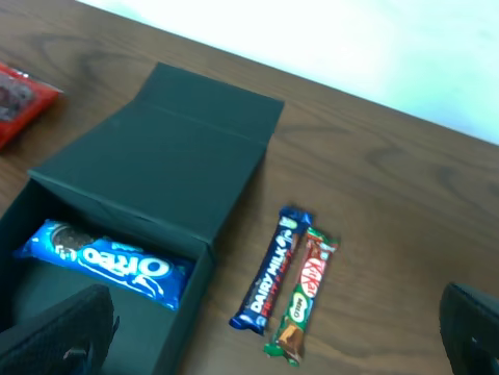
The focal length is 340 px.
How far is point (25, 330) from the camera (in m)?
0.069
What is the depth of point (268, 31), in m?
0.483
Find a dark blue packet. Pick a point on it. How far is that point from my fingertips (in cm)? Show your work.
Where the fingertips would meet: at (270, 310), depth ≈ 9.5 cm
Dark blue packet: at (250, 319), depth ≈ 34.9 cm
Ahead = object depth - fingertip depth = 34.9 - 9.5 = 25.4 cm
Right of the fingertips ≈ -2.2 cm
Down from the fingertips ≈ 10.3 cm
Total distance = √(ahead² + right² + down²) = √(25.4² + (-2.2)² + 10.3²) = 27.5 cm
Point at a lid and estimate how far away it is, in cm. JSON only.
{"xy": [162, 163], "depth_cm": 38.3}
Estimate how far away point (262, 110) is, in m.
0.480
